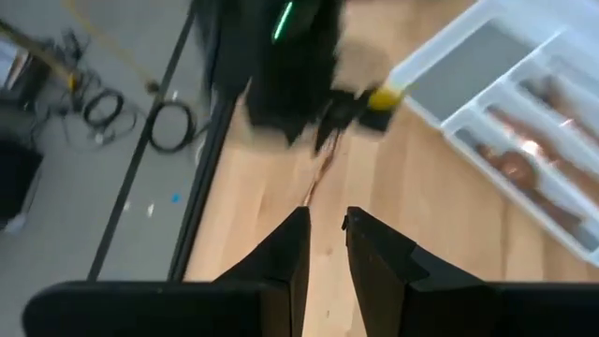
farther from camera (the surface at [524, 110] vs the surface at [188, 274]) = surface at [188, 274]
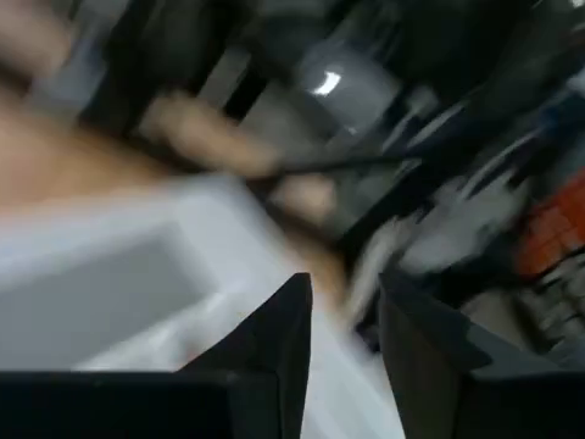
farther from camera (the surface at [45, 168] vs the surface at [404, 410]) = surface at [45, 168]
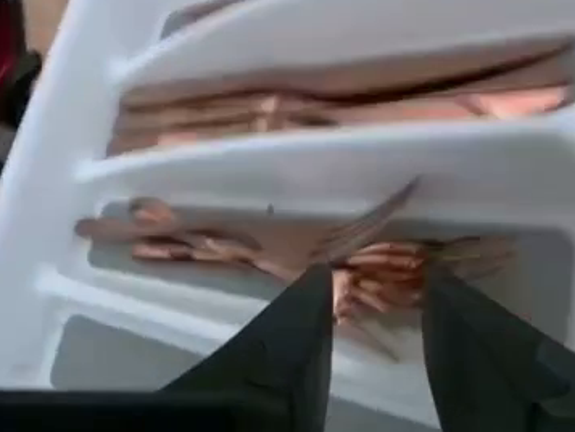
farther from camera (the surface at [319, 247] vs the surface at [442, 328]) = surface at [319, 247]
